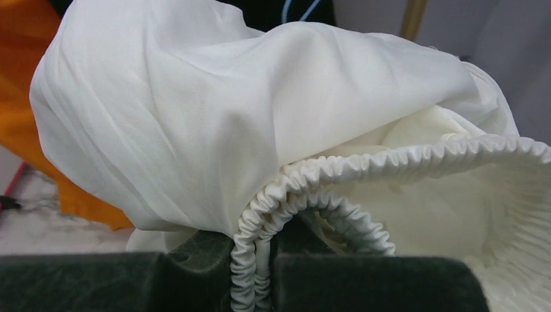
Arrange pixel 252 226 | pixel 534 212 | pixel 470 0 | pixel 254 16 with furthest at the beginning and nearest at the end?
pixel 470 0, pixel 254 16, pixel 534 212, pixel 252 226

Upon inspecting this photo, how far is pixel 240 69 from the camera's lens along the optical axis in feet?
0.322

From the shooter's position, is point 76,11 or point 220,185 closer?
point 220,185

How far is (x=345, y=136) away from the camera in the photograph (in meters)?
0.101

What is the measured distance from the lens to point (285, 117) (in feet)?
0.320

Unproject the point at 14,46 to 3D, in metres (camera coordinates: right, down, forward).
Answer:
(-0.292, -0.122, 0.363)

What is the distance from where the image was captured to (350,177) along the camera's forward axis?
93mm

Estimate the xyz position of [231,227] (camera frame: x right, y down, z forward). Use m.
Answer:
(-0.013, 0.020, 0.095)

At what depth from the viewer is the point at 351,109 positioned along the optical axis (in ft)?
0.337

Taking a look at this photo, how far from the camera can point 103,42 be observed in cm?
10.7

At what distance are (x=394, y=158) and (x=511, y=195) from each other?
0.060 m

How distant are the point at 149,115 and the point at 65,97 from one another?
0.030 metres

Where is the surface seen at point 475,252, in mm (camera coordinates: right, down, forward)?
(83, 40, 136)

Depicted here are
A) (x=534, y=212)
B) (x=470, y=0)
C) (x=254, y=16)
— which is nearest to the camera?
(x=534, y=212)

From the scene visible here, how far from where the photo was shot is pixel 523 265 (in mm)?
126

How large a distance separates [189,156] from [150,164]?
1.4 cm

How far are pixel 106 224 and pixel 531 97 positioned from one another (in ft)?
2.585

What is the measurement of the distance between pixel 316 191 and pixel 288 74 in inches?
1.44

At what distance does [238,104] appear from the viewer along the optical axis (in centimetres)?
8.8

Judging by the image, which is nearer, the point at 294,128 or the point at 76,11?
the point at 294,128

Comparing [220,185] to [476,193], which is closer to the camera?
[220,185]

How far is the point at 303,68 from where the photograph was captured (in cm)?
10.5
